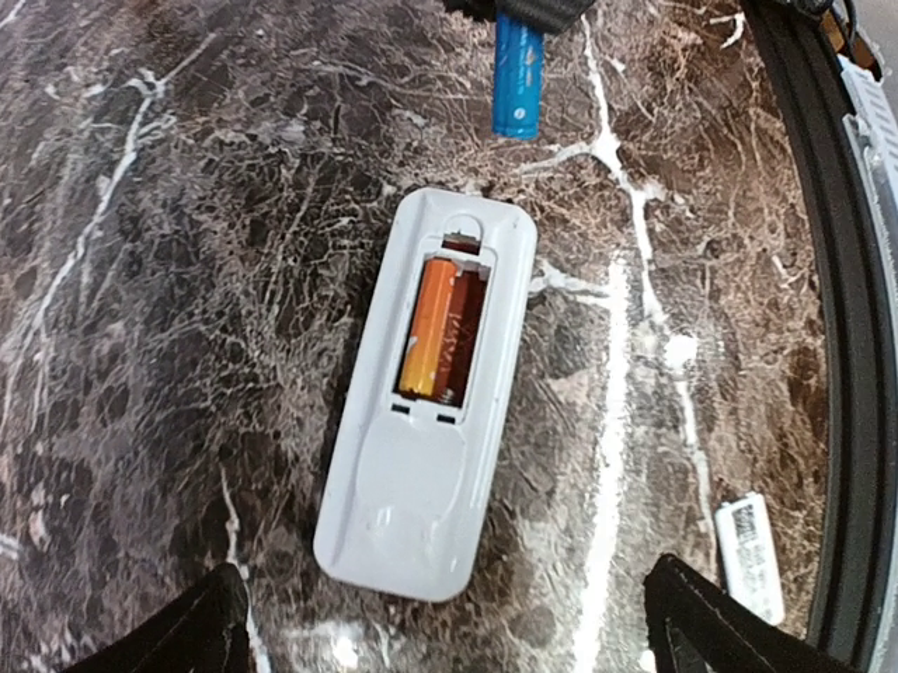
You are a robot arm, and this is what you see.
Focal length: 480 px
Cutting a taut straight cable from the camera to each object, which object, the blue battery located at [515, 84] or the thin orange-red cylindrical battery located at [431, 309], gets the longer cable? The thin orange-red cylindrical battery.
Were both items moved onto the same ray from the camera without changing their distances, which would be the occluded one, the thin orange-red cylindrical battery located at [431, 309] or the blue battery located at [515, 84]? The thin orange-red cylindrical battery.
